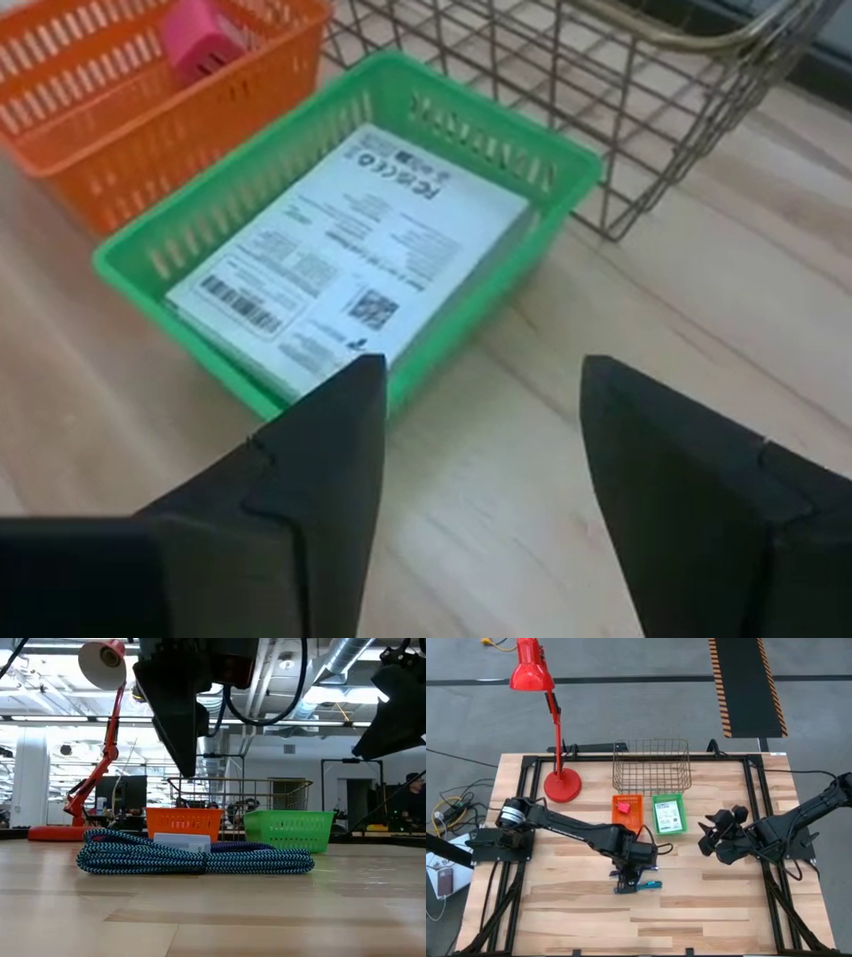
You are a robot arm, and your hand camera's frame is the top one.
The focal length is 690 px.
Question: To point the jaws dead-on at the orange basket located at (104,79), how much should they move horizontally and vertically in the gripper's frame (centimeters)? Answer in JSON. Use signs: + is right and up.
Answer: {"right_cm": -18, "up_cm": 2}

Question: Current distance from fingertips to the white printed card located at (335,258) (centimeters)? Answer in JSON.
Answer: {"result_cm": 15}

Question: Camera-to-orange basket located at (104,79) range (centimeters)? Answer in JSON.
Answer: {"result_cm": 36}

